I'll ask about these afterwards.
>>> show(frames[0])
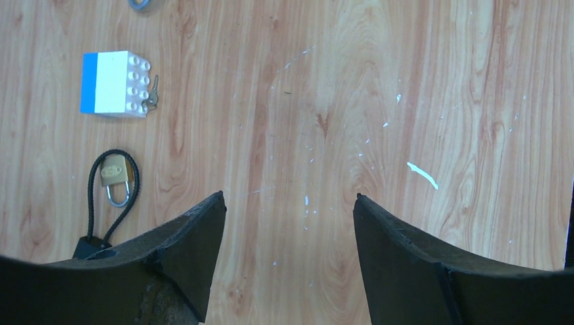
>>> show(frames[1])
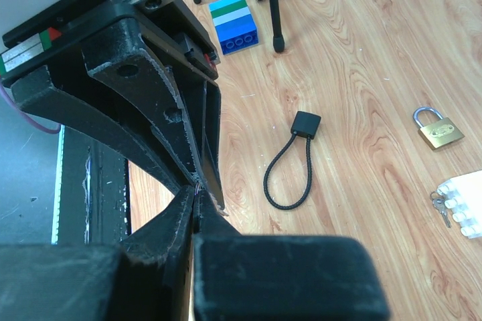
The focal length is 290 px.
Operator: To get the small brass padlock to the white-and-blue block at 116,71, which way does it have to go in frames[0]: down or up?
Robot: up
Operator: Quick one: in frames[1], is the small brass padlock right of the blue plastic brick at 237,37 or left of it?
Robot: right
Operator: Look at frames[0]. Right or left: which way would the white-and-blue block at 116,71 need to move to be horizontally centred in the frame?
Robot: right
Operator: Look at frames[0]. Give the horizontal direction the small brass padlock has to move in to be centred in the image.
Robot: right
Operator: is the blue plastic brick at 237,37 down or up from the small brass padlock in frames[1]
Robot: up
